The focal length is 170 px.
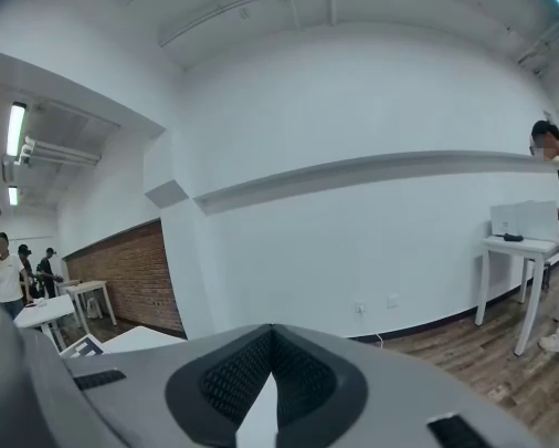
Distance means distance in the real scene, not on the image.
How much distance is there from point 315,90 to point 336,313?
1.596m

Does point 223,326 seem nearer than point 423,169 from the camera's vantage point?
No

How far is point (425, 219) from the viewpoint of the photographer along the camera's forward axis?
0.966 metres

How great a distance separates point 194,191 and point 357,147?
1148 mm

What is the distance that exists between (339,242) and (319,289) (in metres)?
0.364

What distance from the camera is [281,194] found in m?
1.181

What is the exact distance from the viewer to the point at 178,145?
1.109 m

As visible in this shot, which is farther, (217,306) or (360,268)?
(217,306)

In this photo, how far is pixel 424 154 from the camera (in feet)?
2.900

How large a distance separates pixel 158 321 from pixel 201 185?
1614 millimetres

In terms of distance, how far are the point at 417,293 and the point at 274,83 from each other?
6.106 ft

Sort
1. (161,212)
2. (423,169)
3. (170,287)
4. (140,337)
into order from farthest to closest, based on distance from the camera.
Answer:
(170,287) → (161,212) → (423,169) → (140,337)

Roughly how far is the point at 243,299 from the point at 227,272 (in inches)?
10.07

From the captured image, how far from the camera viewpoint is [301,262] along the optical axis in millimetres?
1153

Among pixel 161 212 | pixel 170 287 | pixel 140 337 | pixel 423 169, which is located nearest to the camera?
pixel 140 337

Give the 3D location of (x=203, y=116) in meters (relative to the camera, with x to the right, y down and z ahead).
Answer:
(-0.590, -0.857, 1.144)

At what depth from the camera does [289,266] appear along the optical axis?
46.06 inches

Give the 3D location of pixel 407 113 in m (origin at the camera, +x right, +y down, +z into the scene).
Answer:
(0.847, -0.757, 0.857)

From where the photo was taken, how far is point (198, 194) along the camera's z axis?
45.46 inches

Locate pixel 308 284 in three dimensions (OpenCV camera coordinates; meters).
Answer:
(0.213, 0.437, 1.142)

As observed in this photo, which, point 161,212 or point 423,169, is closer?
point 423,169

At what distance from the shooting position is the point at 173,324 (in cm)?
139.1

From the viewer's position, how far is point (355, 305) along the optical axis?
1.072 meters
